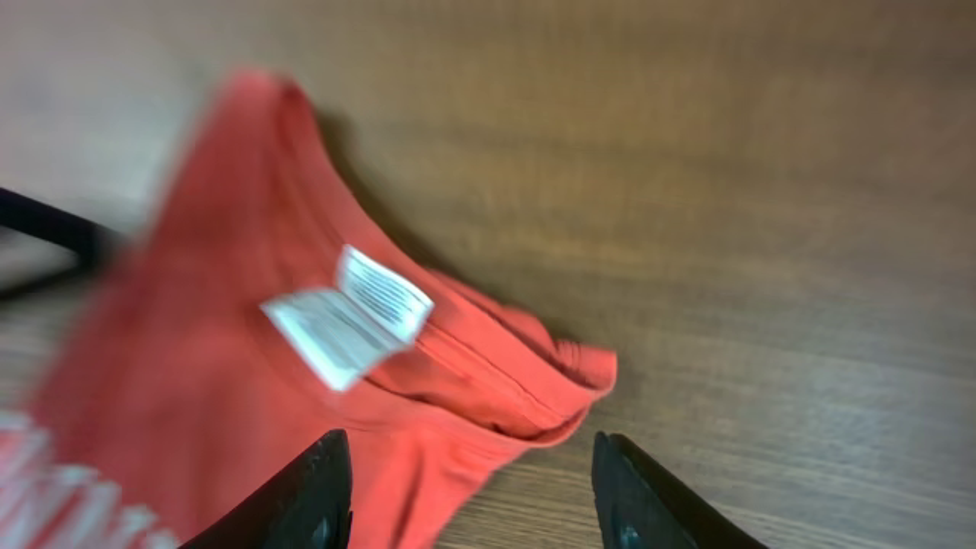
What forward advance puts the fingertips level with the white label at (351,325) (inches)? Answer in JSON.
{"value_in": 4.1}
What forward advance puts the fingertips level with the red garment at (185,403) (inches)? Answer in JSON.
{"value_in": 3.9}
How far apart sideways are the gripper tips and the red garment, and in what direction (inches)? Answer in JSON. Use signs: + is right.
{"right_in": -5.2}
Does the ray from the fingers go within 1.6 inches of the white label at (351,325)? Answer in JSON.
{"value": false}
